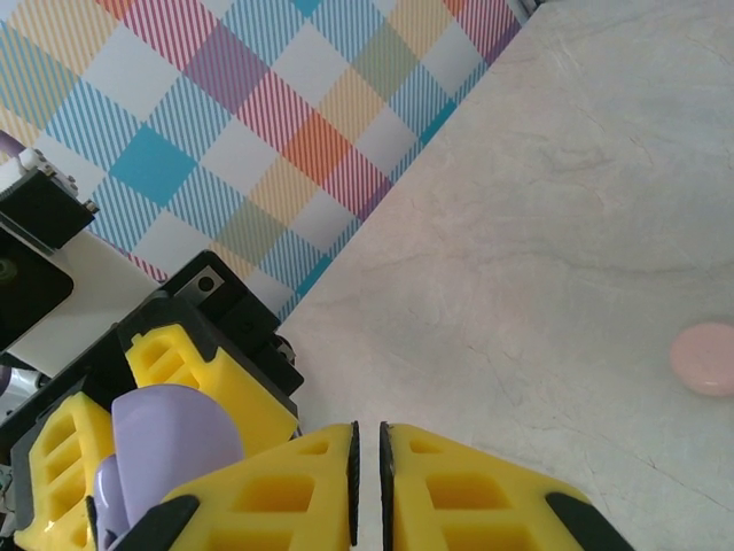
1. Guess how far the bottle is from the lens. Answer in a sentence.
I can't spot any bottle.
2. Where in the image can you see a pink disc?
(x=705, y=359)
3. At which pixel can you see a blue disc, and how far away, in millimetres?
I can't spot any blue disc.
